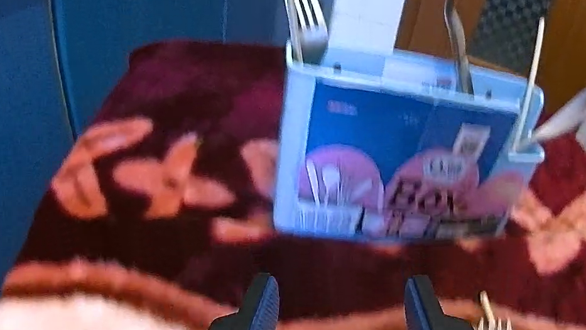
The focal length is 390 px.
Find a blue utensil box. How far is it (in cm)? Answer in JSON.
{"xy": [386, 154], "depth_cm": 22.5}
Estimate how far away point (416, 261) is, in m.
0.26
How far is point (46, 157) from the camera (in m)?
0.51
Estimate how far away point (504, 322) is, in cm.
22.8
